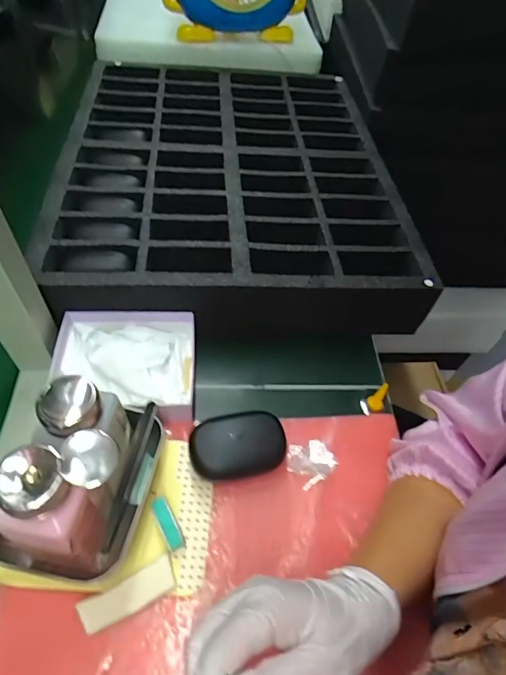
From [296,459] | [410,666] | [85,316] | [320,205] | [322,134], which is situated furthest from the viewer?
[322,134]

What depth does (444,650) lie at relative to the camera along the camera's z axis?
256 mm

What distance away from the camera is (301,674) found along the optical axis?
0.22 metres

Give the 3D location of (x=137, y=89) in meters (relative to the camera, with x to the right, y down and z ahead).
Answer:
(-0.182, -0.392, 0.680)

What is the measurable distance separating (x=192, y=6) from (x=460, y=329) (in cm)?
94.2

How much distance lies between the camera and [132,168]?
1.812ft

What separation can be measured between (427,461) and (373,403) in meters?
0.10

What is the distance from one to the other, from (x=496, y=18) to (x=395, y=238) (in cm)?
46.7

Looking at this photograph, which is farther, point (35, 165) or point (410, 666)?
point (35, 165)

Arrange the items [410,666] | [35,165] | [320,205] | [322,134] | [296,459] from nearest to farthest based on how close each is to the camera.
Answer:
[410,666], [296,459], [320,205], [322,134], [35,165]

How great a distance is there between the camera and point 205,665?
226mm

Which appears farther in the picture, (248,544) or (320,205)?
(320,205)

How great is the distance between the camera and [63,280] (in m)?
0.42

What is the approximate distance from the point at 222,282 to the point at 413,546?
0.934 feet

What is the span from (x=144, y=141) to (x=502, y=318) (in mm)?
973

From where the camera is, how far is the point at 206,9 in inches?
30.26

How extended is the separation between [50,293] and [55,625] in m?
0.28

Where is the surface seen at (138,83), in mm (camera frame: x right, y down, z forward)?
(-184, -407, 690)

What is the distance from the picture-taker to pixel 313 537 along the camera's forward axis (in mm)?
364

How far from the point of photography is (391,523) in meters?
0.34

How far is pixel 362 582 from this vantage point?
11.20 inches

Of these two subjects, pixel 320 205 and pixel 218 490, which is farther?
pixel 320 205

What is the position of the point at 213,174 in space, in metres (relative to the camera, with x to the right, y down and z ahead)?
(-0.051, -0.213, 0.561)
